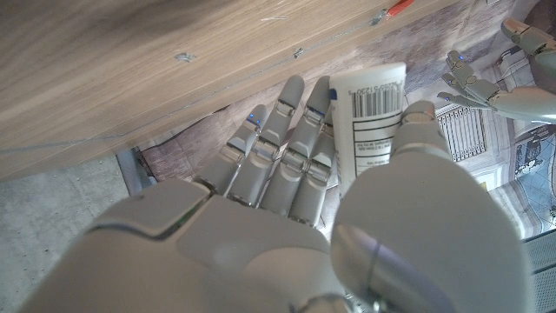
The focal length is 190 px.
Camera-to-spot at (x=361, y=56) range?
About 643 mm.
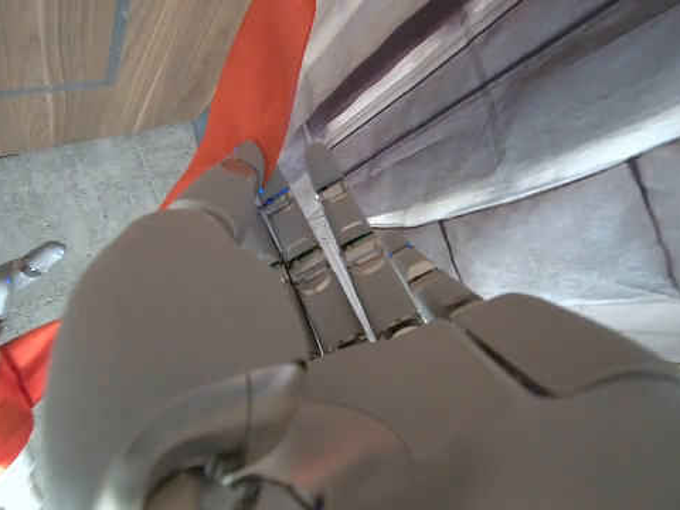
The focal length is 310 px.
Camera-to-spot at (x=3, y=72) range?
About 361 mm.
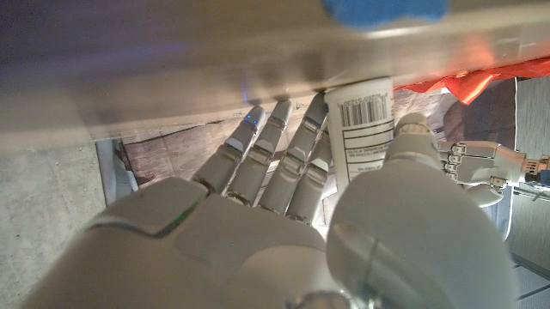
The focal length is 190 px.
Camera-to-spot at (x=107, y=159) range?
About 671 mm.
